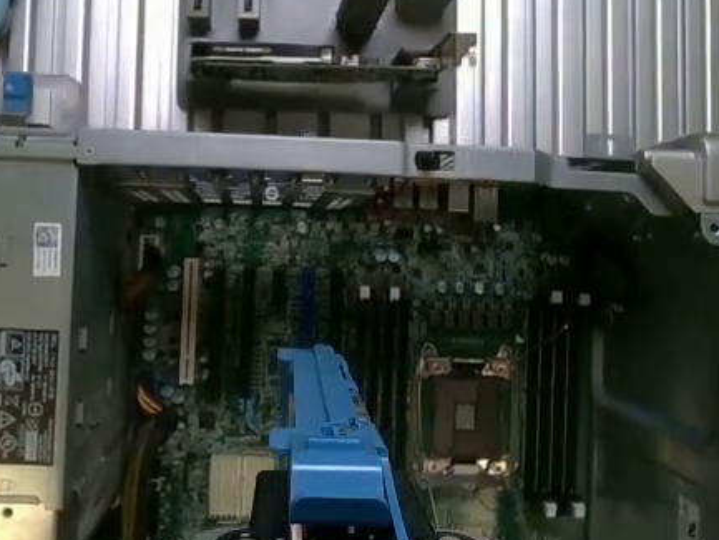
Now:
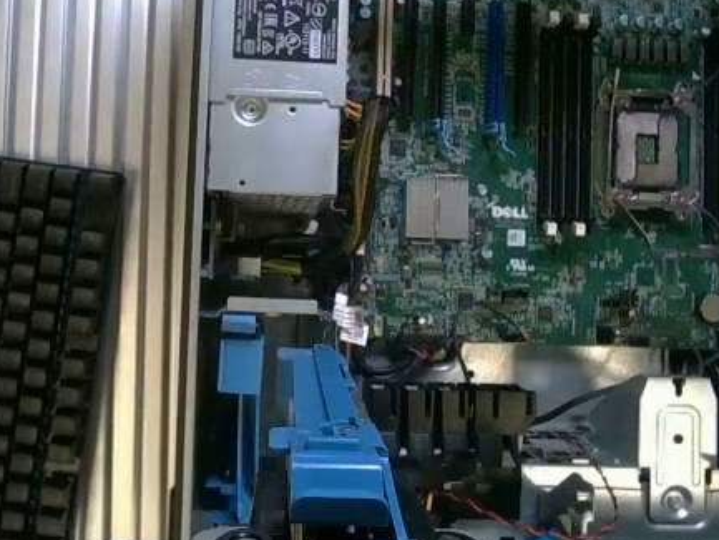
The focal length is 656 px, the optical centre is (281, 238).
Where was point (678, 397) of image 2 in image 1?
out of view
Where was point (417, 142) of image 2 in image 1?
[227, 413]
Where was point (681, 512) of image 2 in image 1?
out of view
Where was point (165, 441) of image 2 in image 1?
out of view
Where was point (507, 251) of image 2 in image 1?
hidden
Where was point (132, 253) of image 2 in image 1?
out of view
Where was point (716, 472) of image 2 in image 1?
out of view
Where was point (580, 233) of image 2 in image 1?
hidden
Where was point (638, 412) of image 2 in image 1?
out of view
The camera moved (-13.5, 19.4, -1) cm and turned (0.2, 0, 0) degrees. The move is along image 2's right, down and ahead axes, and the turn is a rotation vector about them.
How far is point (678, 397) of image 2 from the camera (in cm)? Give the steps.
In image 1: out of view, so can't triangulate
Depth ≈ 38.6 cm
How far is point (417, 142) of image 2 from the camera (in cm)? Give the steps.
In image 1: (227, 413)
Lens distortion: small
Without the rotation = (227, 413) rotated by (-0.2, 0, 0) degrees = (227, 415)
Parallax in y = 415 - 142 = 273 px
Pixels from centre = 415 - 238 = 177 px
Depth = (focal length · move down - pixels from centre · move ahead) / parallax = (656 · 19.4 - 177 · (-1)) / 273 = (12726.4 - (-177)) / 273 = 12903.4 / 273 = 47.3 cm
